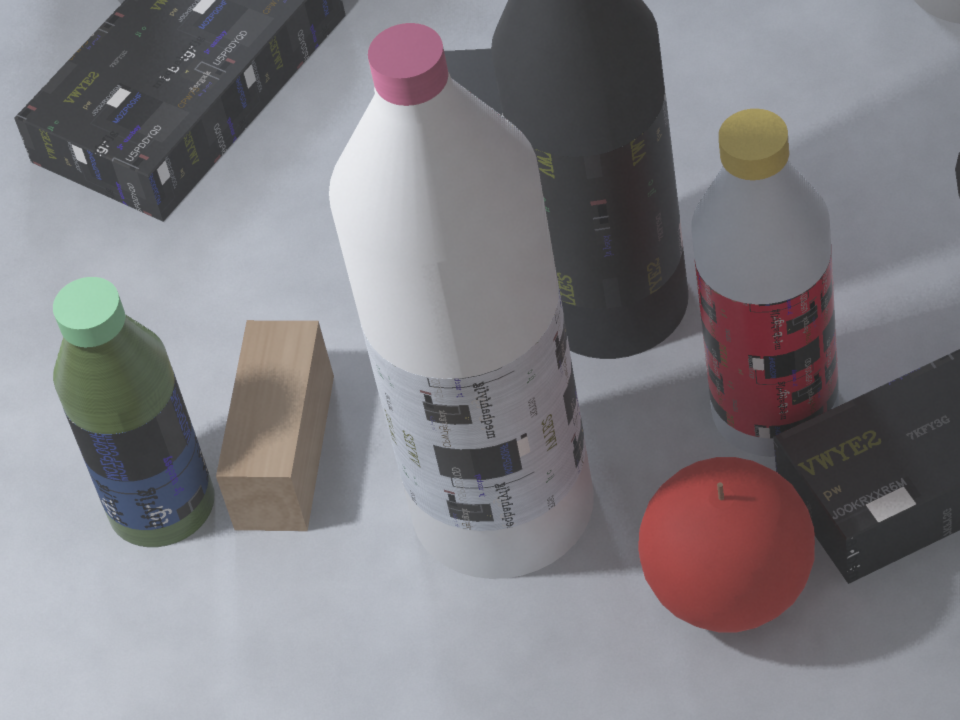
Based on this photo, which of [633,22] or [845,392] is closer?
[633,22]

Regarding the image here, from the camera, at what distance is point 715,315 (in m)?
1.308

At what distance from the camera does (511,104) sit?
1.303 metres

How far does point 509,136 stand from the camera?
3.885 ft

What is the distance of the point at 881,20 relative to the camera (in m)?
1.541

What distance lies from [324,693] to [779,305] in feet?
0.900

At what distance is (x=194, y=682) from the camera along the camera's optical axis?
4.396 feet

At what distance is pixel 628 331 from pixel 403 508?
0.461ft

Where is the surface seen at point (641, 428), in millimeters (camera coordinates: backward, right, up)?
(-1396, 78, -33)

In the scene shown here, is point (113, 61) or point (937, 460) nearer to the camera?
point (937, 460)

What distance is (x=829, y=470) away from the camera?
1322 mm

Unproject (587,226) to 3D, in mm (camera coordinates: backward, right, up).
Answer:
(-1346, 50, 62)

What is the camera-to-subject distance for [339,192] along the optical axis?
3.901ft

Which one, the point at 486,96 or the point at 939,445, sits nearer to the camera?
the point at 939,445

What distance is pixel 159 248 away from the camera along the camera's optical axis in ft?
4.948

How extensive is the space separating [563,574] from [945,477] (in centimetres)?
18.3

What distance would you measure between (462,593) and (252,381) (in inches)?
5.76
